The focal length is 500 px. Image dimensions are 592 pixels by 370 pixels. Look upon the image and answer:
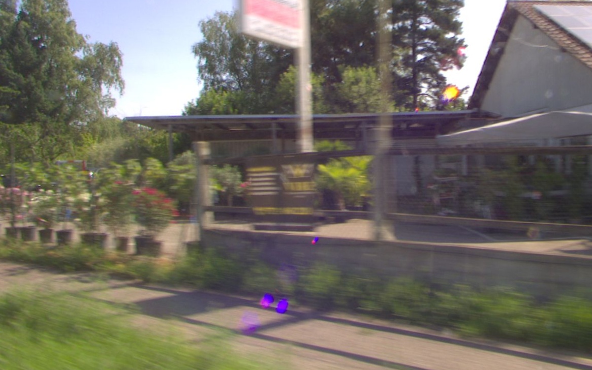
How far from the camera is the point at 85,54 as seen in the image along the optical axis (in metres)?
55.5

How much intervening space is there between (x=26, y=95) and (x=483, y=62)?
126 feet

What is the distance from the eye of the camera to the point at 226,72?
1860 inches

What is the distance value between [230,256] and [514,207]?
22.6ft

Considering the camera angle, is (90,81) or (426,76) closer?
(426,76)

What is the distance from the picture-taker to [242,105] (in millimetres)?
29465

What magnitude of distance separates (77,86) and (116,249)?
4503cm

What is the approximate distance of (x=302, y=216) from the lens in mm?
6647

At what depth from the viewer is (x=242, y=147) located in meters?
22.8

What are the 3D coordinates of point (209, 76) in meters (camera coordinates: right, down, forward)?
(-8.05, -9.89, 48.61)

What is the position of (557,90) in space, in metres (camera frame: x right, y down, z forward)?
(9.64, -3.34, 17.23)

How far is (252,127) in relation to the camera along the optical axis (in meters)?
21.4

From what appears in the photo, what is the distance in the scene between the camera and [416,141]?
22019 millimetres

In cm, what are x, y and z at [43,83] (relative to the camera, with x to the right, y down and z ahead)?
(-2159, -853, 4639)

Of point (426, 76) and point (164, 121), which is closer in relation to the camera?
point (164, 121)

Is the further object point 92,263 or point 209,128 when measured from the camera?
point 209,128

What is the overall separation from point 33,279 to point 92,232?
2033mm

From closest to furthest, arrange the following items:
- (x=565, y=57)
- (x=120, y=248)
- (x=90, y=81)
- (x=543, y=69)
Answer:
(x=120, y=248) < (x=565, y=57) < (x=543, y=69) < (x=90, y=81)

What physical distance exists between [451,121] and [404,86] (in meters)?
13.4

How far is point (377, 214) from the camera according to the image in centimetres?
595

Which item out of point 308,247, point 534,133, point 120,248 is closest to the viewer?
point 308,247

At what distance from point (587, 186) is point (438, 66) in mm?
21767

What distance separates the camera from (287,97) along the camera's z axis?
28574 mm
